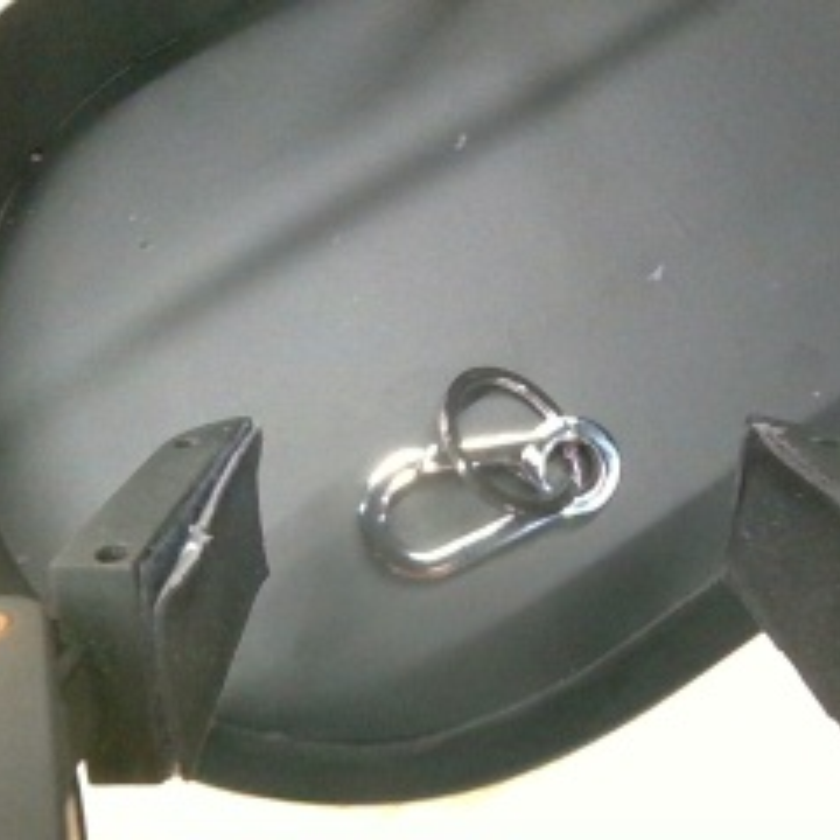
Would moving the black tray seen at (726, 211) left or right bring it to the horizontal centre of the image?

left

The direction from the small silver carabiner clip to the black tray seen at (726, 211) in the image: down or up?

up

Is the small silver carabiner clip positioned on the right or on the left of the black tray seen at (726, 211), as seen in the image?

left

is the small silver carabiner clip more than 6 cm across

no

